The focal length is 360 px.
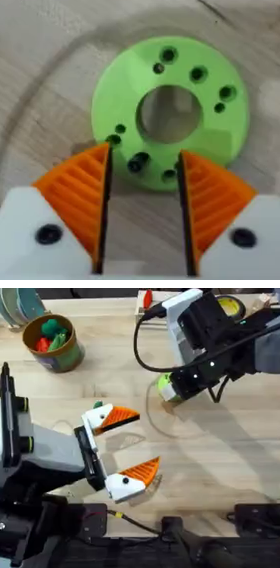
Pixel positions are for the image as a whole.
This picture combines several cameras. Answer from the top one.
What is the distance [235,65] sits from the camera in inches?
8.35

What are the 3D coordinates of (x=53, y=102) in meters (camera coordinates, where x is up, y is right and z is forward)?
(0.023, -0.053, 0.223)

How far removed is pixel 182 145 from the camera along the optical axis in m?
0.20

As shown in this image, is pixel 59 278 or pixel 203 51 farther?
pixel 203 51

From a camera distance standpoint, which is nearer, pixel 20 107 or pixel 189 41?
pixel 189 41

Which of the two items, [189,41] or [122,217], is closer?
[189,41]

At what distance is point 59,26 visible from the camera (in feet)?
0.69

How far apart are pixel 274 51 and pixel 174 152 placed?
8.2cm

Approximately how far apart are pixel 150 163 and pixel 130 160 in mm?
11

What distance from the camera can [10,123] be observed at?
0.23 m

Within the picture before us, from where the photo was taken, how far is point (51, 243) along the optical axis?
14.0cm

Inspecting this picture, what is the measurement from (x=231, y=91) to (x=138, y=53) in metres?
0.06

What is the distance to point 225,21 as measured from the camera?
0.678 ft

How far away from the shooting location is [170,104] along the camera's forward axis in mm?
217

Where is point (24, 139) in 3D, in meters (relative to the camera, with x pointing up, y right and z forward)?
(0.000, -0.073, 0.229)

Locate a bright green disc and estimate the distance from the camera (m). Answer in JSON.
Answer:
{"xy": [169, 108], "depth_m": 0.218}

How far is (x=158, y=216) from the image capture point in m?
0.24

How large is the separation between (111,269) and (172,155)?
100 mm
